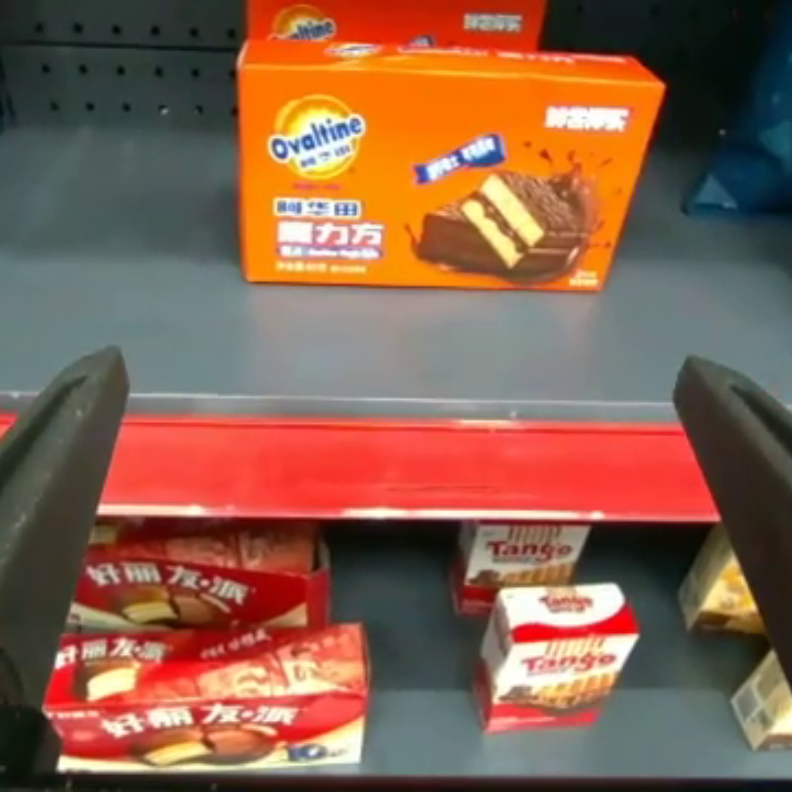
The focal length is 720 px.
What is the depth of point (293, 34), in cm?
44.1
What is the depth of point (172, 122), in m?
0.509
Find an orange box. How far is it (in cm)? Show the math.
Position in the image: (443, 161)
Opposite edges: (241, 160), (636, 175)
Apparent size = √((636 - 241)² + (175 - 160)²) = 395 px
Actual size ≈ 18.0 cm
Depth = focal length × actual size / apparent size = 720 × 18.0 / 395 = 32.8 cm
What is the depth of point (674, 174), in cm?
47.9
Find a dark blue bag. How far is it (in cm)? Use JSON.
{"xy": [777, 163], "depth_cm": 40.7}
